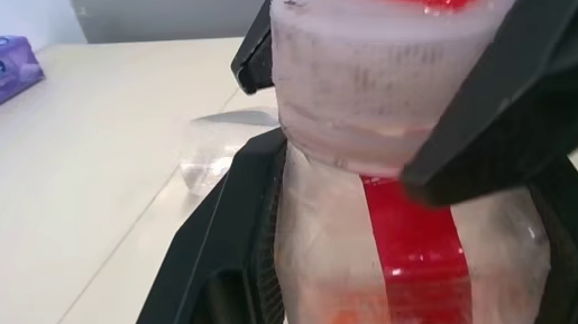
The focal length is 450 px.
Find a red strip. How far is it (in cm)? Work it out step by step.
Position in the image: (425, 272)
Endpoints: (384, 277), (466, 261)
Span in the image = √((466 − 384)² + (277 − 261)²) = 84 px
True span ≈ 1.1 cm
Distance = focal length × true span ÷ span in the image = 450 × 1.1 ÷ 84 = 5.9 cm
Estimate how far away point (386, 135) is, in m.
0.06
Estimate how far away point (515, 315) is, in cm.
6.6
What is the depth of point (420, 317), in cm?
6.4
